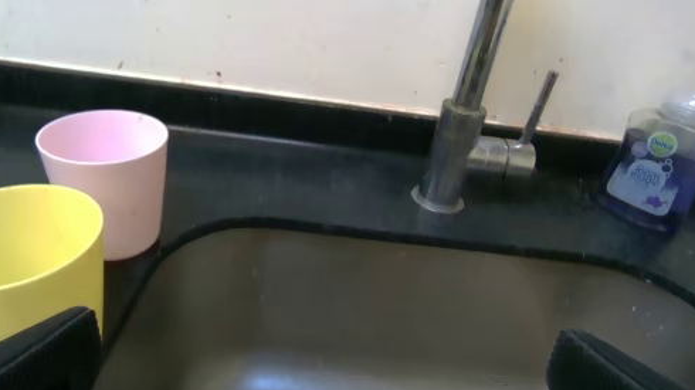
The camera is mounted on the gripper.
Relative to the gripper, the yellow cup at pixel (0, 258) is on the left.
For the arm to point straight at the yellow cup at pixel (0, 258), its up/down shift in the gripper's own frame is 6.7 cm down.
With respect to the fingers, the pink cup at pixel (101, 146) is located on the left.
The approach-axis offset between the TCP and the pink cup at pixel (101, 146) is 20.1 cm.
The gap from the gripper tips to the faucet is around 30.5 cm.
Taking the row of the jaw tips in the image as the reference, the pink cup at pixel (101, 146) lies above it.
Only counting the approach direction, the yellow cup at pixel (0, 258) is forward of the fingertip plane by 11.2 cm.
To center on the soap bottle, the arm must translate right.
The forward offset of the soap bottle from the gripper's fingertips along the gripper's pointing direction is 29.9 cm.
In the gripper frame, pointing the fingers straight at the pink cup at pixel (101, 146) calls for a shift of 14.8 cm left and 4.6 cm down.
